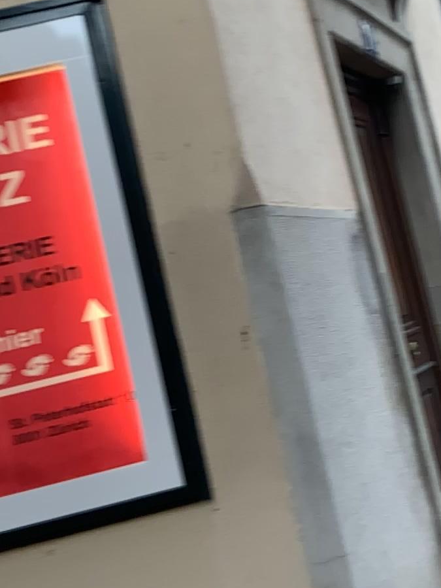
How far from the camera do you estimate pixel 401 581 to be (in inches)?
130

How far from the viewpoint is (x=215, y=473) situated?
289 cm

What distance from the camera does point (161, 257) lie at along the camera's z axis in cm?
292

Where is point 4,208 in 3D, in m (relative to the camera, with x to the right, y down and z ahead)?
(-0.61, -0.25, 3.03)

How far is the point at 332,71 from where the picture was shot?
421cm

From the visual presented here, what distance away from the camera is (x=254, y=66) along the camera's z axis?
3297 mm

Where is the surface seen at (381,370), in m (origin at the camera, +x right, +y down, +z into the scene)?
(0.57, 0.27, 3.71)

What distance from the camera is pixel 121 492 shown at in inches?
113

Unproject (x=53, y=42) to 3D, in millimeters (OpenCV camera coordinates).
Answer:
(-469, -706, 2922)

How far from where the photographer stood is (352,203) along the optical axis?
3819 millimetres

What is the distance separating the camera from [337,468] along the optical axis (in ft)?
10.2

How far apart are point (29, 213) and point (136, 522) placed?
35.7 inches

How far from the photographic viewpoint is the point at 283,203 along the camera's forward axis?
3.26 m
